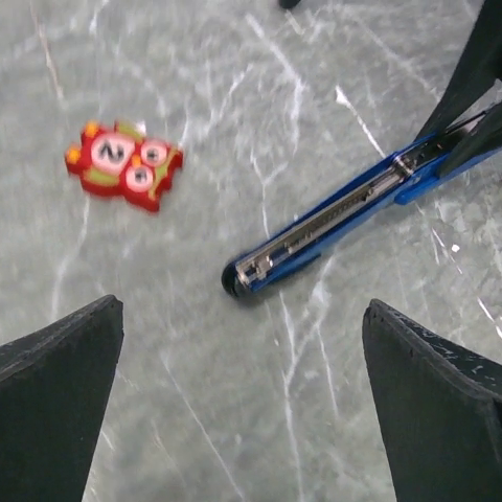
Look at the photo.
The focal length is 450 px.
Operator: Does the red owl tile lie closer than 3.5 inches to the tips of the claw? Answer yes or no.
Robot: No
